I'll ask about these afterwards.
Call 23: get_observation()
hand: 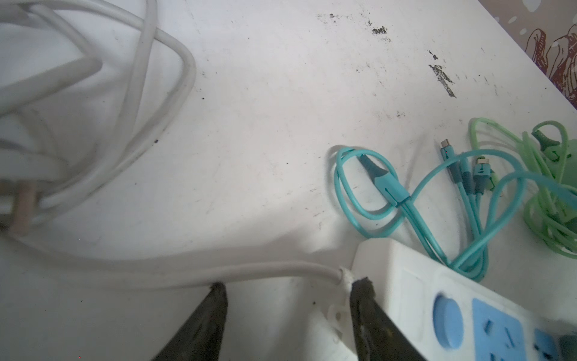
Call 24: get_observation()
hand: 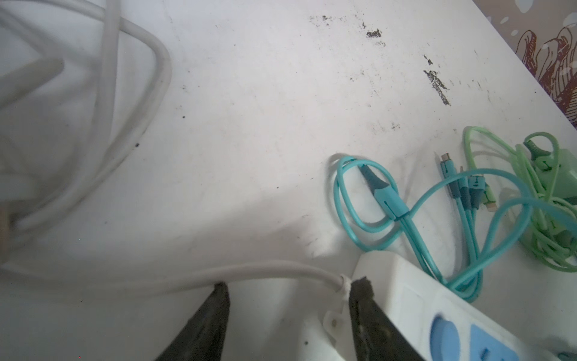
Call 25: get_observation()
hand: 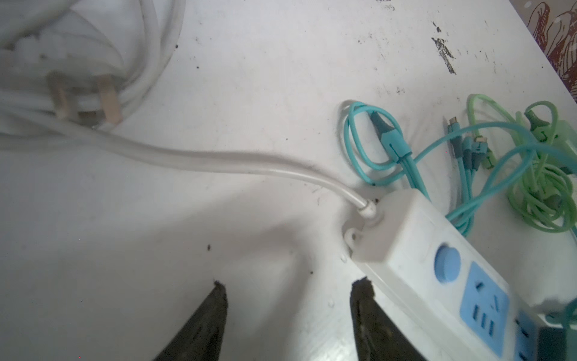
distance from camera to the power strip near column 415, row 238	11.4 centimetres
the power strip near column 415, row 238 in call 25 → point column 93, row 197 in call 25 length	16.3 centimetres
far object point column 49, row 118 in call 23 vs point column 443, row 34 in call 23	point column 443, row 34 in call 23
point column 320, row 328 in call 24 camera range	10.7 centimetres
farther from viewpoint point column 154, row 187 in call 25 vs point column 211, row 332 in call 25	point column 154, row 187 in call 25
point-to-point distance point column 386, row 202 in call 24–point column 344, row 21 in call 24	18.5 centimetres
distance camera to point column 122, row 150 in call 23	10.8 centimetres
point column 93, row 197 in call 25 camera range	9.1 centimetres
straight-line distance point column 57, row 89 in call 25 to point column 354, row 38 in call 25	20.2 centimetres
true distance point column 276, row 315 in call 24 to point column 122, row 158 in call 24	10.9 centimetres
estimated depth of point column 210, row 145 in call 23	12.4 centimetres
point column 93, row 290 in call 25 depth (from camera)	8.3 centimetres
